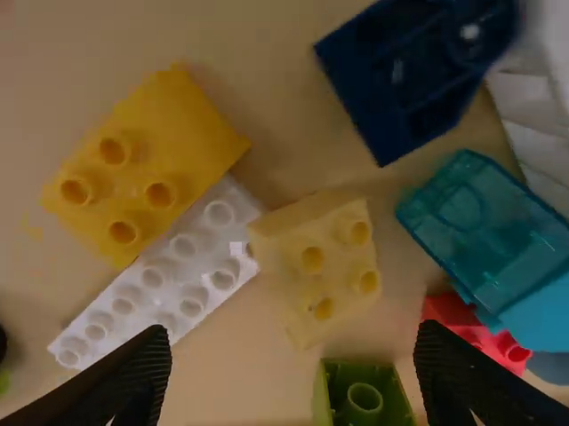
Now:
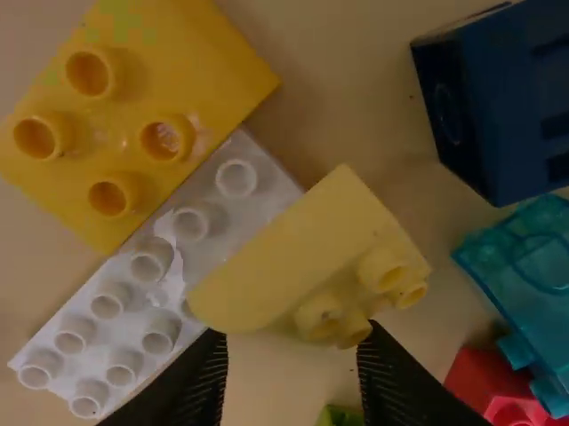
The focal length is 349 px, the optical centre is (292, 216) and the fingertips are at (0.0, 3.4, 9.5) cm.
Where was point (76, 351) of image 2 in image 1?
[100, 338]
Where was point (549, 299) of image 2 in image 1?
[465, 236]
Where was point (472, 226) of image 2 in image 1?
[406, 189]
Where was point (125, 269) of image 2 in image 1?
[137, 278]
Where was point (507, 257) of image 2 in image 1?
[430, 209]
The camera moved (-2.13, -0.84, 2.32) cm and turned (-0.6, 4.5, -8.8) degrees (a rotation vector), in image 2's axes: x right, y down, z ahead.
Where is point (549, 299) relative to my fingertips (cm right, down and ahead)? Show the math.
In image 1: (465, 236)
Lens distortion: small
Corrected for the turn = (465, 236) rotated by (0.6, -4.5, 8.8) degrees = (427, 255)
Shift in x = 427 - 549 = -122 px
Pixels from centre = 427 - 292 = 135 px
Depth = (focal length * move right - pixels from centre * move ahead) / shift = (349 * (-2.13) - 135 * 2.32) / (-122) = (-743.37 - 313.2) / (-122) = -1056.57 / (-122) = 8.7 cm
Right of the camera = (x - centre x) * depth / focal length = (549 - 292) * 8.7 / 349 = 6.4 cm
Down from the camera = (y - centre y) * depth / focal length = (299 - 216) * 8.7 / 349 = 2.1 cm
From the fingertips = (right, down, depth) - fingertips = (6.4, 2.1, 8.7) - (0.0, 3.4, 9.5) = (6.4, -1.3, -0.8) cm
Between the fingers? no
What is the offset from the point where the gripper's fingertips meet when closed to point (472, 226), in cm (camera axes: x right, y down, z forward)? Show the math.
In image 1: (406, 189)
Lens distortion: small
Corrected for the turn = (406, 189) rotated by (0.6, -4.5, 8.8) degrees = (379, 201)
Shift in x = 379 - 472 = -93 px
Pixels from centre = 379 - 292 = 87 px
Depth = (focal length * move right - pixels from centre * move ahead) / shift = (349 * (-2.13) - 87 * 2.32) / (-93) = (-743.37 - 201.84) / (-93) = -945.21 / (-93) = 10.2 cm
Right of the camera = (x - centre x) * depth / focal length = (472 - 292) * 10.2 / 349 = 5.3 cm
Down from the camera = (y - centre y) * depth / focal length = (226 - 216) * 10.2 / 349 = 0.3 cm
From the fingertips = (right, down, depth) - fingertips = (5.3, 0.3, 10.2) - (0.0, 3.4, 9.5) = (5.3, -3.1, 0.7) cm
Between the fingers? no
